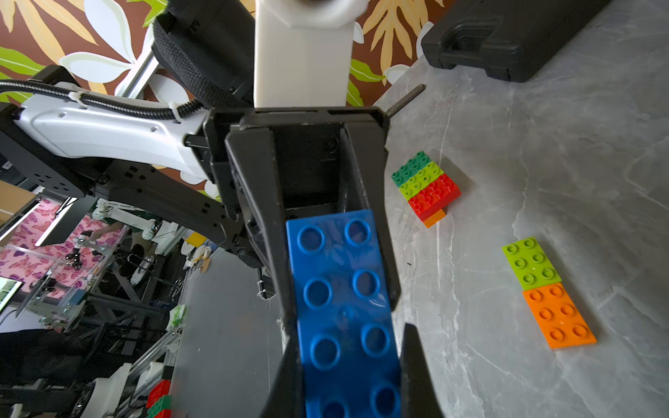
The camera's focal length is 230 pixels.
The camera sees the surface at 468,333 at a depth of 26.5 cm.
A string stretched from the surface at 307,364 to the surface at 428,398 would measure 3.5 cm.
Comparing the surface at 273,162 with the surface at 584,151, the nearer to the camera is the surface at 273,162.
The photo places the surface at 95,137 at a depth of 23.6 cm.
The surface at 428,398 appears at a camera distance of 6.3 cm.
